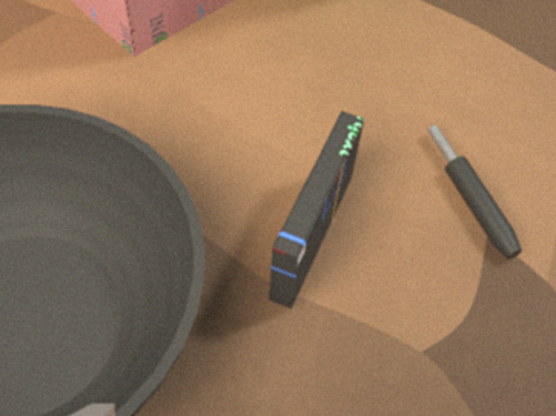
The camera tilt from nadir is 33 deg.
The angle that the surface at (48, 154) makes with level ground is 64 deg.
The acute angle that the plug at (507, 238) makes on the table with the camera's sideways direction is 68 deg.
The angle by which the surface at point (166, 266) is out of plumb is 35 deg.
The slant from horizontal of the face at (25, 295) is 0 deg.
